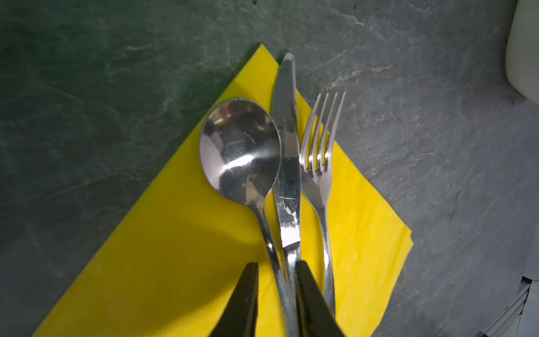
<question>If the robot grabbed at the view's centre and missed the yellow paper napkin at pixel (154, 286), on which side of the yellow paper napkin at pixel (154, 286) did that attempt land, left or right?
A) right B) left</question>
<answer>A) right</answer>
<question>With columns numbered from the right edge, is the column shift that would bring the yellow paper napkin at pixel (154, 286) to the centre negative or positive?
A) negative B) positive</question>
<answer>A) negative</answer>
